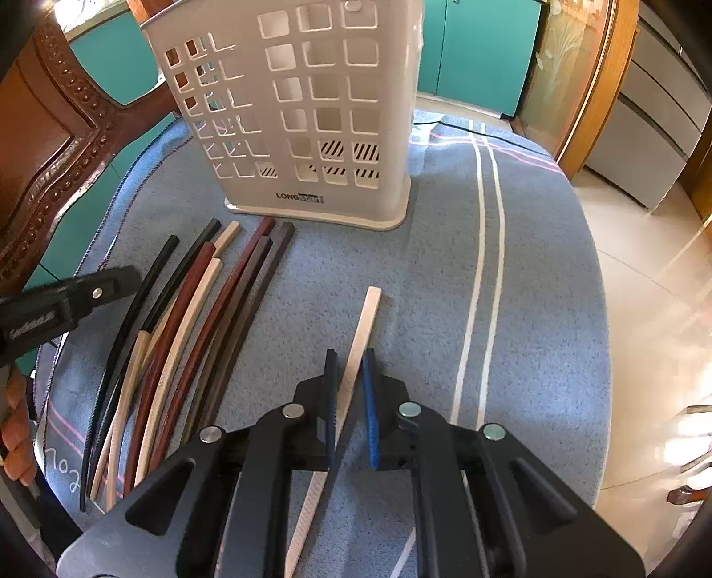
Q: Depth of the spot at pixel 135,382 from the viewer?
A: 0.12 meters.
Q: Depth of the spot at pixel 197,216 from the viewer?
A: 0.18 meters.
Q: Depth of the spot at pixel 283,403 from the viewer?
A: 0.12 meters.
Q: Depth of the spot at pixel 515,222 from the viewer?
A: 0.15 meters.
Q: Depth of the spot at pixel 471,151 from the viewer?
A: 0.19 meters.
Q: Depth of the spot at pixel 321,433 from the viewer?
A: 0.07 meters.
